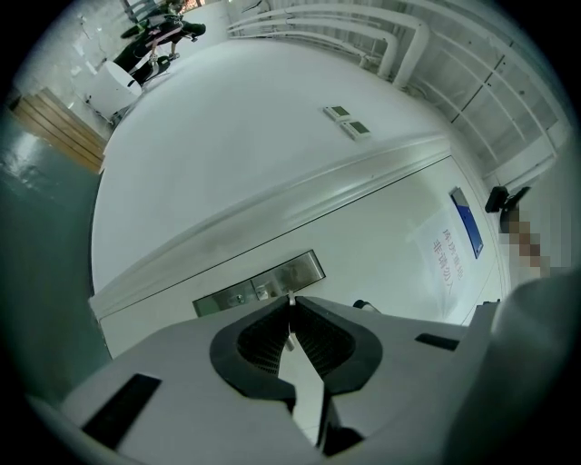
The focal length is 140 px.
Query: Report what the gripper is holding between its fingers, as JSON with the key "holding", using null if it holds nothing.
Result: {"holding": null}
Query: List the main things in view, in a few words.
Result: gripper, white door or panel, metal plate, pipes, plant, paper sign, green floor
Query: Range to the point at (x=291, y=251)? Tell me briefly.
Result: Somewhere near 30.6 cm.
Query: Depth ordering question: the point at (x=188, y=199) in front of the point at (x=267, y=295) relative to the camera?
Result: no
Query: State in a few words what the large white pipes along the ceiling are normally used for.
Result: carrying air or fluids
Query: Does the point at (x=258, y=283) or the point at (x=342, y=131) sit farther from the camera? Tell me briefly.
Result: Looks like the point at (x=342, y=131).
